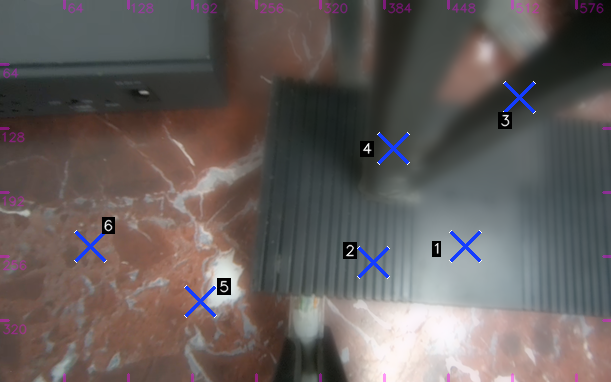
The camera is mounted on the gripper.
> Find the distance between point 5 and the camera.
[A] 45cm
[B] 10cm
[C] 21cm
B
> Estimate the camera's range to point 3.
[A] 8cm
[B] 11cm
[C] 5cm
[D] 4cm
C
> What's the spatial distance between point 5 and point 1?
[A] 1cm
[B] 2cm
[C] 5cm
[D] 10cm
D
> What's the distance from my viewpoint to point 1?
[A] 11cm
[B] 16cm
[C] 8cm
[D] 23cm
C
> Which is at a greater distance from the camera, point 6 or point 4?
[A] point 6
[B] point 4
A
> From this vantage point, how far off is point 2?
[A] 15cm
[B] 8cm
B
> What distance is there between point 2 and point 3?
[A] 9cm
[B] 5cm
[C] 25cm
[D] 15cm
B
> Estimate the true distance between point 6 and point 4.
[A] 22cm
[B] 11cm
B
